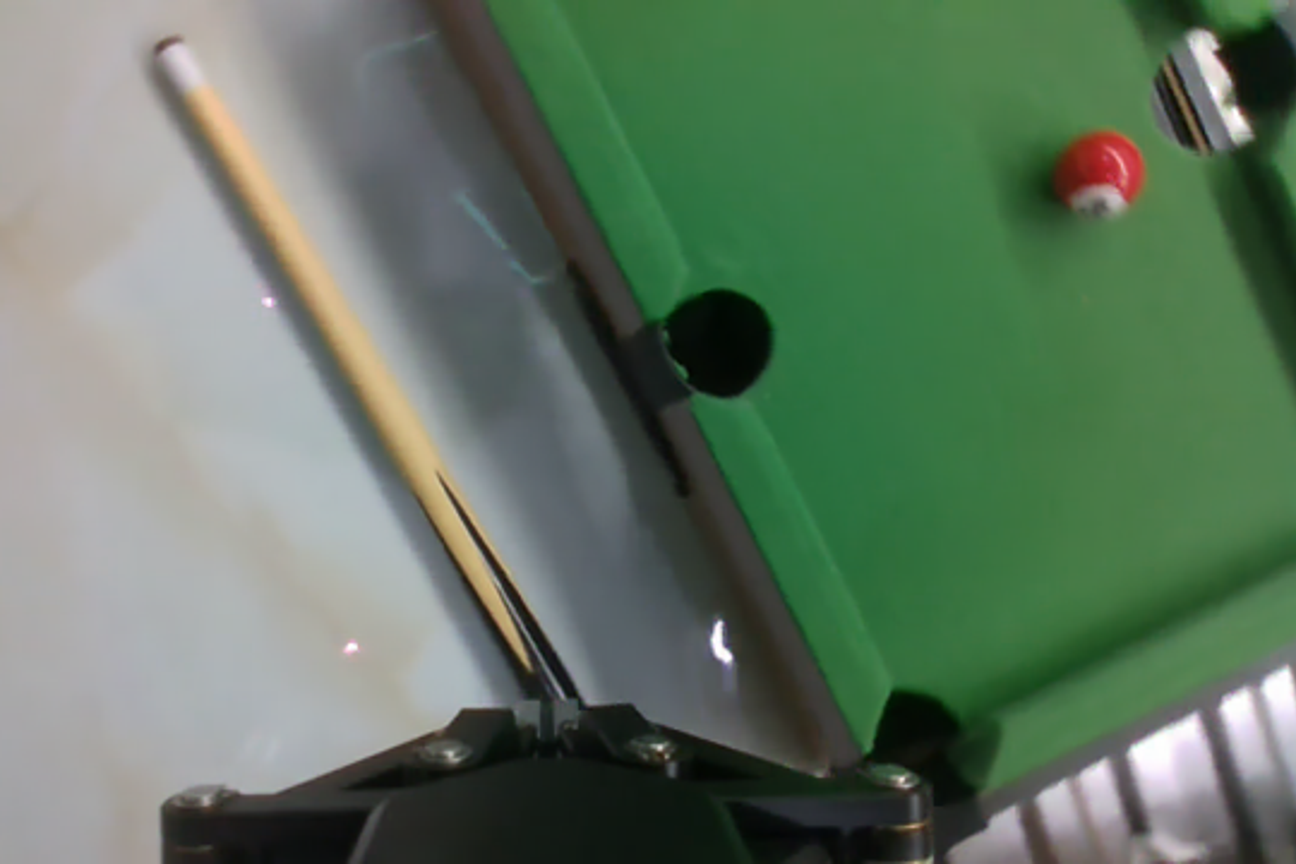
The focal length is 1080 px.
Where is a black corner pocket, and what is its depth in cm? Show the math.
Pixel: (716, 327)
Edge pixels: (695, 295), (747, 387)
Span in pixels = √((747 - 695)² + (387 - 295)²) = 106 px
Real span ≈ 3.4 cm
Distance from the camera = focal length × real span / span in pixels = 1080 × 3.4 / 106 = 34.6 cm
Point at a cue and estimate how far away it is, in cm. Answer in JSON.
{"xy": [392, 411], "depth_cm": 38.4}
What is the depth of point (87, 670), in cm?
39.8
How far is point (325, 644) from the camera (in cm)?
40.1
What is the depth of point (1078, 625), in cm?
35.5
